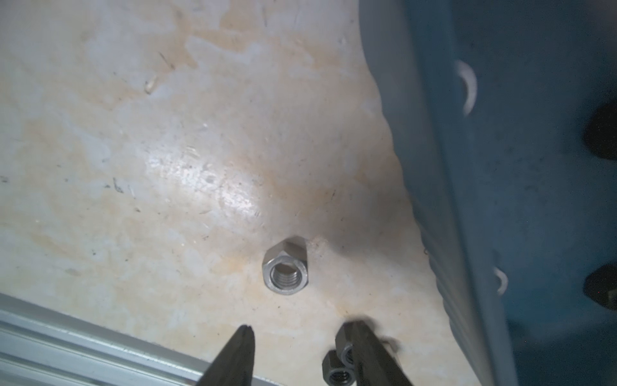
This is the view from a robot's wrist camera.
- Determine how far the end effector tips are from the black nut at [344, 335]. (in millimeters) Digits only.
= 57
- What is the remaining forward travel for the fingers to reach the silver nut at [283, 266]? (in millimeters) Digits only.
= 32
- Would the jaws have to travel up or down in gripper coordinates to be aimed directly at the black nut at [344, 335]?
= down
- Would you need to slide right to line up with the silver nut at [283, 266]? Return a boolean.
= False
